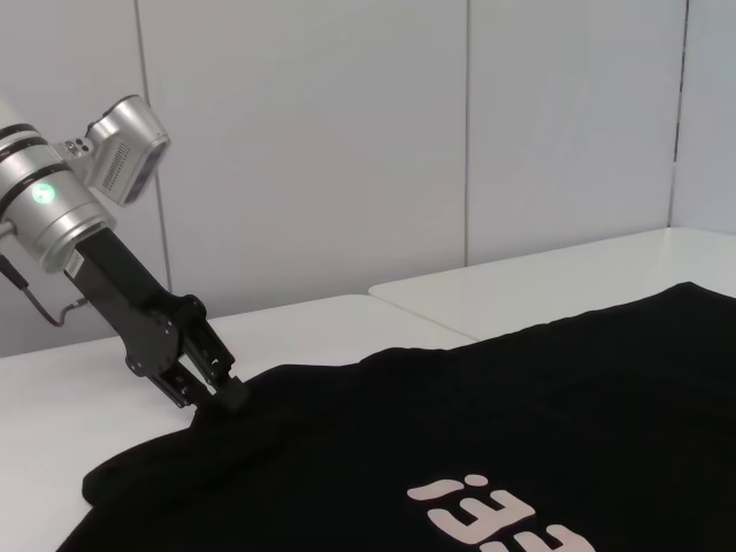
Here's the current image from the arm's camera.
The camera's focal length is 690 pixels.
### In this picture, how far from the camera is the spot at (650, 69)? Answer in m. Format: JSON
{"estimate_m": 1.050}

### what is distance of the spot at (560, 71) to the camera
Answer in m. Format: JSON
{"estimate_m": 0.971}

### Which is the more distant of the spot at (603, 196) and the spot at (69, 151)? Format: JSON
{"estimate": "spot at (603, 196)"}

